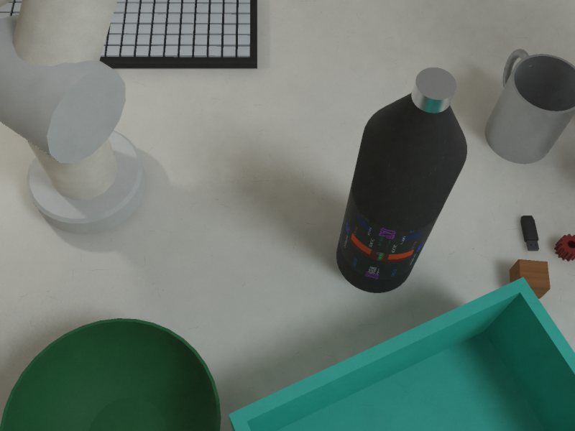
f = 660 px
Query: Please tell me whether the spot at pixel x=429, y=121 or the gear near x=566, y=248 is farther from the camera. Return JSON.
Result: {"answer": "gear near x=566, y=248"}
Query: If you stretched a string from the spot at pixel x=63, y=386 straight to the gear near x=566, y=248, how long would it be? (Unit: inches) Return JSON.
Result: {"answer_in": 22.1}
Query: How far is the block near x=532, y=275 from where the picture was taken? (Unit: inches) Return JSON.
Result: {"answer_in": 28.3}
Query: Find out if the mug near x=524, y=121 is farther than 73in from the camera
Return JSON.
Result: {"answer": false}
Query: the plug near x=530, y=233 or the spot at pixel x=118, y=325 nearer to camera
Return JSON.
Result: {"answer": "spot at pixel x=118, y=325"}
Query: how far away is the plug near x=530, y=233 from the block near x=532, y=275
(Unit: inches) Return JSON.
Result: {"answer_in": 2.7}
